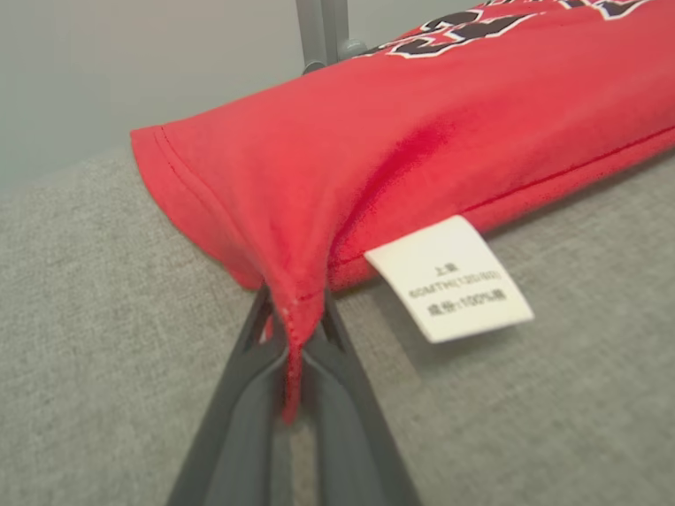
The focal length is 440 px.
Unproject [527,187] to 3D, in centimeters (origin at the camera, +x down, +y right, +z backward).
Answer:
(-1.8, 5.1, -12.4)

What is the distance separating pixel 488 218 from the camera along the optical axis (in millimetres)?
120

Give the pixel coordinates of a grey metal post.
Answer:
(320, 14)

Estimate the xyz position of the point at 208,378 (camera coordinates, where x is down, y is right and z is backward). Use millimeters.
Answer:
(28, -29, -94)

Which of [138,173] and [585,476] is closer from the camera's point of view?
[585,476]

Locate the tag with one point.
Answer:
(448,279)

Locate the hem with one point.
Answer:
(289,349)

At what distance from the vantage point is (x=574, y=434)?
0.08 meters

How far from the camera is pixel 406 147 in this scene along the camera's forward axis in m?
0.12

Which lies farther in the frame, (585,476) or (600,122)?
(600,122)

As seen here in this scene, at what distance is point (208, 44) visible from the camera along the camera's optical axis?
414 millimetres

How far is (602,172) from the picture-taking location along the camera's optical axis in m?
0.13

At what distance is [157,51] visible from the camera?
0.39m

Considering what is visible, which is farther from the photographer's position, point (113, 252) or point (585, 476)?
point (113, 252)

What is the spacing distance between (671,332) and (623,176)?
2.03 inches

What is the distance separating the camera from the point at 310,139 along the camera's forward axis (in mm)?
133

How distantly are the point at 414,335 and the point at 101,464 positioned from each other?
73 mm

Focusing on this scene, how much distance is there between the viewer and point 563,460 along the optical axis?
81 millimetres

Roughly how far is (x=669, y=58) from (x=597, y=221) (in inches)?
2.91

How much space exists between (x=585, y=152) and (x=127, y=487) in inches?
5.53
